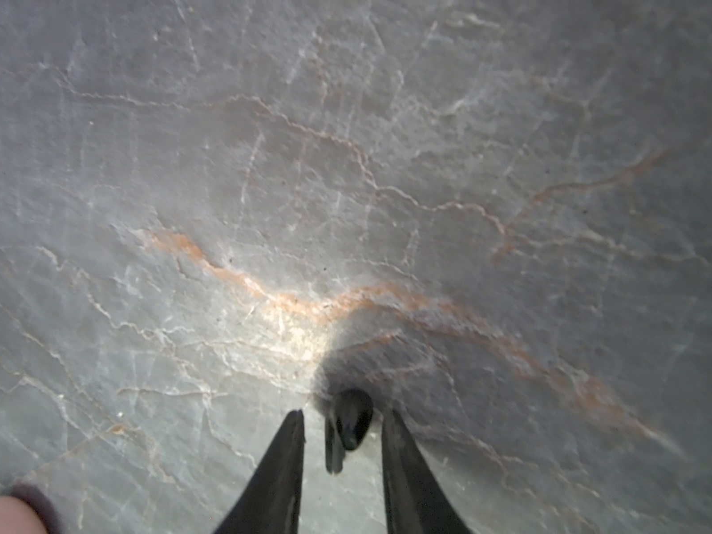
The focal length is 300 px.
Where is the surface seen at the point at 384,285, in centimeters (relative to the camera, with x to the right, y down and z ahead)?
(0.9, 0.5, 9.4)

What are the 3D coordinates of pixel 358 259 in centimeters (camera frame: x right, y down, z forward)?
(0.0, -0.2, 9.4)

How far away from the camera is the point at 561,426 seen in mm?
92

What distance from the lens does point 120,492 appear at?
5.33 inches

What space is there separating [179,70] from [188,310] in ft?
0.26

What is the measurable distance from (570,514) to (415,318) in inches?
2.81

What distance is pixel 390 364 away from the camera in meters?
0.10

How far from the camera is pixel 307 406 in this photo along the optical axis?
10.7 cm

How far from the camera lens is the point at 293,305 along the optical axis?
0.333ft

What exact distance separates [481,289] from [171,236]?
4.19 inches

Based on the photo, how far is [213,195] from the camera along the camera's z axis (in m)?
0.10

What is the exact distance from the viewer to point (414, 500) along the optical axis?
63mm

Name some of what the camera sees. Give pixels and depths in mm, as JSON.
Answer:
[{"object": "grey table", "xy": [326, 185], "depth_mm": 92}]

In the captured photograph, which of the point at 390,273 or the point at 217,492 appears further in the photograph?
the point at 217,492

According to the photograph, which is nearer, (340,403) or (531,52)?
(531,52)

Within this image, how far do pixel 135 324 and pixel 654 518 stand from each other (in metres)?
0.18

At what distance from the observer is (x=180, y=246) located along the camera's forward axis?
0.11 metres
